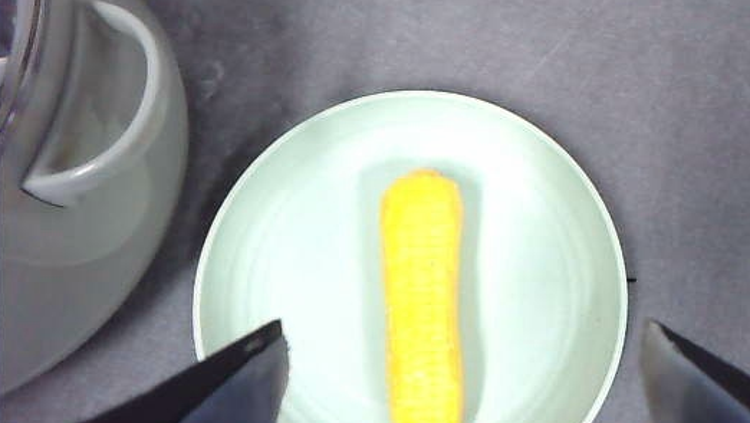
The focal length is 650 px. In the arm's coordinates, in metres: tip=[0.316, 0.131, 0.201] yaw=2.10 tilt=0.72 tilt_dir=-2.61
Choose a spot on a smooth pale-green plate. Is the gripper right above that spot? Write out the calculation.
Smooth pale-green plate: pixel (555, 229)
Where the gripper would land: (459, 394)
Offset right in the image ~ 0.047 m
Offset up in the image ~ 0.083 m
Image right, in the arm's axes = (cos(yaw), sin(yaw)) = (cos(2.10), sin(2.10)) = (-0.505, 0.863)
Image up, in the arm's axes = (-sin(yaw), cos(yaw)) = (-0.863, -0.505)
Move = offset right * image right + offset up * image up = 0.047 * (-0.505, 0.863) + 0.083 * (-0.863, -0.505) = (-0.095, -0.001) m
New position = tip + move = (0.316, 0.131) + (-0.095, -0.001) = (0.221, 0.130) m
Length of the move = sqrt((-0.095)**2 + (-0.001)**2) = 0.095 m
Lined up (within 0.02 m)? 0.095 >= 0.02, so no
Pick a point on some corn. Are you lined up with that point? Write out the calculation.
Corn: pixel (423, 318)
Where the gripper would land: (459, 394)
Offset right in the image ~ -0.016 m
Offset up in the image ~ 0.032 m
Image right, in the arm's axes = (cos(yaw), sin(yaw)) = (cos(2.10), sin(2.10)) = (-0.505, 0.863)
Image up, in the arm's axes = (-sin(yaw), cos(yaw)) = (-0.863, -0.505)
Move = offset right * image right + offset up * image up = -0.016 * (-0.505, 0.863) + 0.032 * (-0.863, -0.505) = (-0.020, -0.030) m
New position = tip + move = (0.316, 0.131) + (-0.020, -0.030) = (0.296, 0.101) m
Length of the move = sqrt((-0.020)**2 + (-0.030)**2) = 0.036 m
Lined up (within 0.02 m)? 0.036 >= 0.02, so no
